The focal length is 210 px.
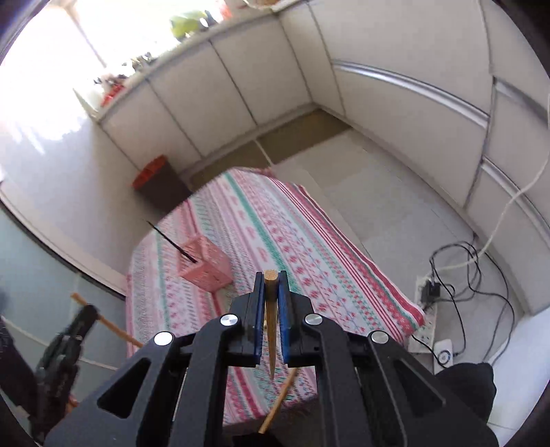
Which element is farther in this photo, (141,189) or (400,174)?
(141,189)

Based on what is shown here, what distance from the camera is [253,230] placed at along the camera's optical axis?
0.491m

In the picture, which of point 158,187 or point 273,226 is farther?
point 158,187

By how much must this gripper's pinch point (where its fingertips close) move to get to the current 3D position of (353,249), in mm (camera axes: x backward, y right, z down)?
(-261, 158, 6)

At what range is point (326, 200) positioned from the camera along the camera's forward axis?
2.627 feet

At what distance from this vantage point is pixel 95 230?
0.643 metres

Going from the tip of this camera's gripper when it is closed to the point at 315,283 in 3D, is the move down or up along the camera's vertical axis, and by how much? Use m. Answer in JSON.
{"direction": "down", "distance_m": 0.063}

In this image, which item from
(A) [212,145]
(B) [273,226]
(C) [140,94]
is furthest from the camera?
(A) [212,145]

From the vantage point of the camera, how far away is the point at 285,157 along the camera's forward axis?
1.069m

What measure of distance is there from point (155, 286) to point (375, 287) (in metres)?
0.544

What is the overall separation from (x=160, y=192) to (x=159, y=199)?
0.174 feet

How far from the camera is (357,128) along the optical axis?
3.117 feet

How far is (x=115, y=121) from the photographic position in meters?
0.882

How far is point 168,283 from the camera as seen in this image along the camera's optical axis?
0.504 m

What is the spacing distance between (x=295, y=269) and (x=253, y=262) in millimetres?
95

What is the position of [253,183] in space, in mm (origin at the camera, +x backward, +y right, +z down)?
(-598, -50, -127)

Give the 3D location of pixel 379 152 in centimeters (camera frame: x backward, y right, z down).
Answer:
(-83.5, 49.3, -34.3)

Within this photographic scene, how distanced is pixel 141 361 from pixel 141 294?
2.006 feet

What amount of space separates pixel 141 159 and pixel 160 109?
346mm

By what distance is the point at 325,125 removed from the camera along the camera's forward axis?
1116mm

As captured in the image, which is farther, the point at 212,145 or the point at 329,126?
the point at 212,145

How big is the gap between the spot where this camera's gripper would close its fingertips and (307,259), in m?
0.273

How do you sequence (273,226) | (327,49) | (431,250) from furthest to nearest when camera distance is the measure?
(327,49), (431,250), (273,226)

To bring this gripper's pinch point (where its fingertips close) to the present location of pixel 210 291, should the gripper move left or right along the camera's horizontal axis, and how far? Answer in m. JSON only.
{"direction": "left", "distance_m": 0.134}

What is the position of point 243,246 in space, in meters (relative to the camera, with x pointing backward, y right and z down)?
(-0.477, -0.064, 0.042)

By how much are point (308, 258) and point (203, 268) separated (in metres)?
0.196

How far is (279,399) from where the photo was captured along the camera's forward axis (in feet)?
0.834
